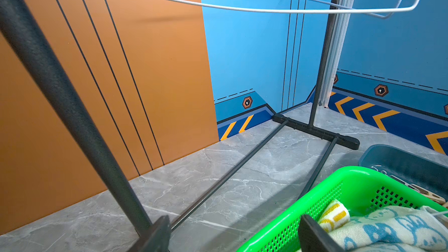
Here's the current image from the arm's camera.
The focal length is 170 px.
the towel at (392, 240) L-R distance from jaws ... right by 22.5cm
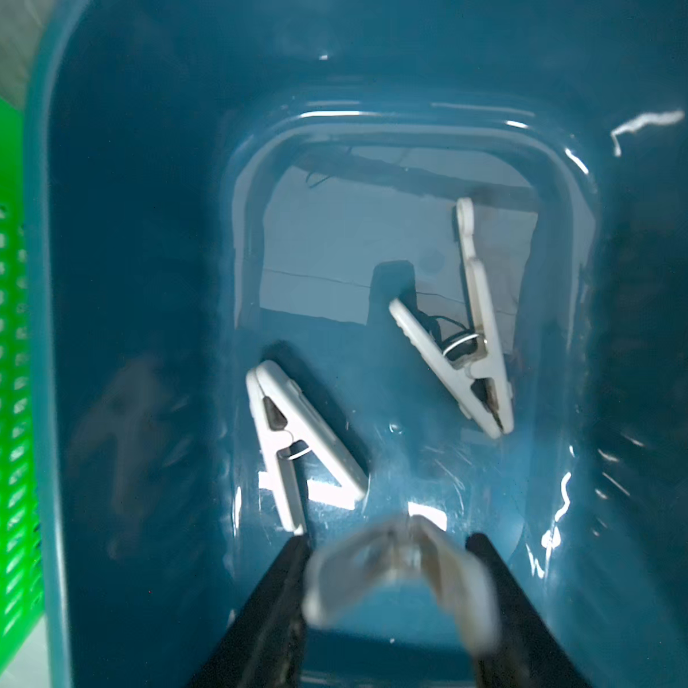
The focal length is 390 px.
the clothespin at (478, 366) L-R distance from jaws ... right by 3.0cm
